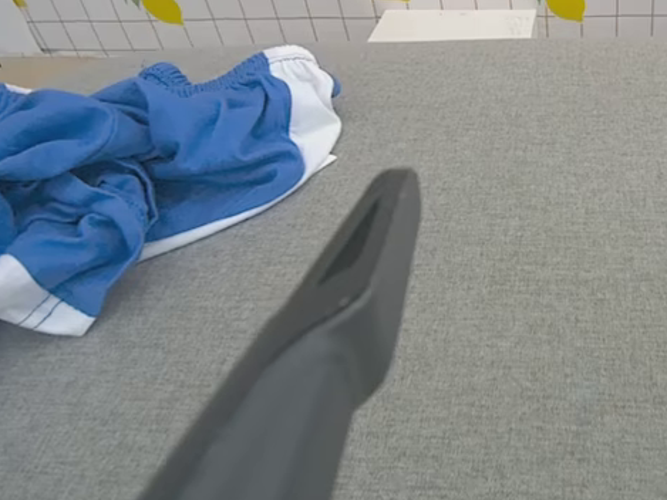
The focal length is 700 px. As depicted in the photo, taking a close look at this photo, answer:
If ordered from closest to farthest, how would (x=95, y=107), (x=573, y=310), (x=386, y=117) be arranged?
(x=573, y=310)
(x=95, y=107)
(x=386, y=117)

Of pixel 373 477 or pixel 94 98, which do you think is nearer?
pixel 373 477

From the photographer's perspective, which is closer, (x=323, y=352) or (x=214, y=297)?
(x=323, y=352)

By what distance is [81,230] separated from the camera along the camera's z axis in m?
0.297

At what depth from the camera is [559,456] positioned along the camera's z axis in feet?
0.711

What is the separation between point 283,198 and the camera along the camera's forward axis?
34.1 cm

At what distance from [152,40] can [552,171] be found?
947mm

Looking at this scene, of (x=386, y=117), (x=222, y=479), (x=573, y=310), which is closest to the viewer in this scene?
(x=222, y=479)

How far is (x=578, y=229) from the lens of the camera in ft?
0.905

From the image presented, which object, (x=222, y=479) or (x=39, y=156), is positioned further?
(x=39, y=156)

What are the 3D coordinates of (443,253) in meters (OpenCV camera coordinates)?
(0.044, 0.001, 0.287)

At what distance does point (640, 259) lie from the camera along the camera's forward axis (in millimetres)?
256

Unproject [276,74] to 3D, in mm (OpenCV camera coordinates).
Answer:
(-29, -89, 358)

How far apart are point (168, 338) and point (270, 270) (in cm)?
4.5

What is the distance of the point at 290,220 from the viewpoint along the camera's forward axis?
327 mm

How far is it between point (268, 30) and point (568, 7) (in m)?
0.442

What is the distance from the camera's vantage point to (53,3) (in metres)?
1.134

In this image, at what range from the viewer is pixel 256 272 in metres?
0.309

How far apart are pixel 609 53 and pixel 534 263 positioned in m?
0.193

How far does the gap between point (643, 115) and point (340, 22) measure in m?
0.739

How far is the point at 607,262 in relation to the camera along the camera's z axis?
0.853 feet

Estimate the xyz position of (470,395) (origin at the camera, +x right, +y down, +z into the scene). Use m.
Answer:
(0.045, 0.049, 0.240)

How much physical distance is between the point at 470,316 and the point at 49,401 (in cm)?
15.4
